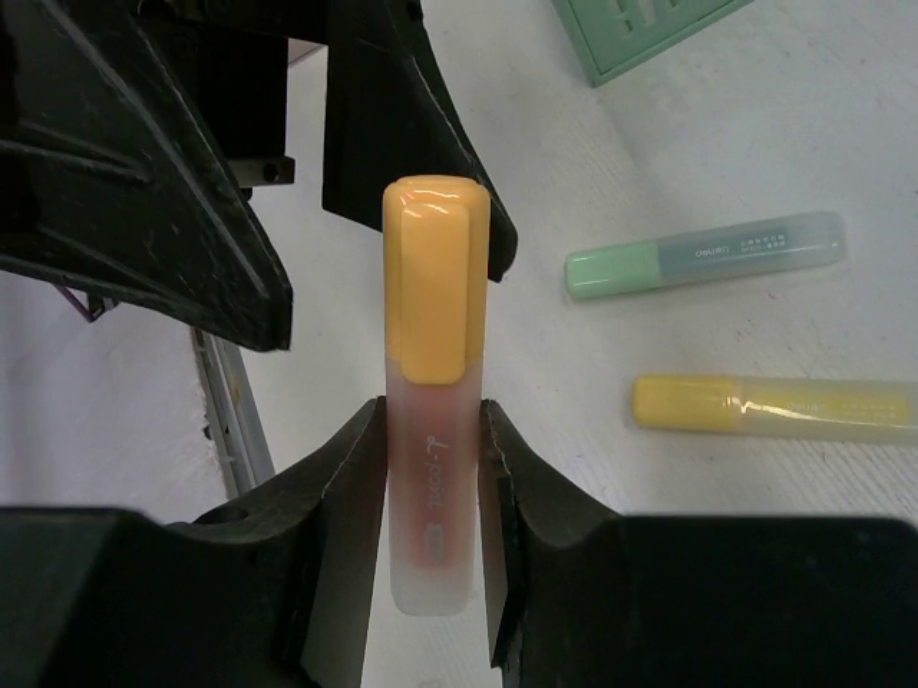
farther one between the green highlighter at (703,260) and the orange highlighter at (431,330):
green highlighter
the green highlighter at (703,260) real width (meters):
0.024
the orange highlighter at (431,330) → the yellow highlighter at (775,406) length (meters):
0.171
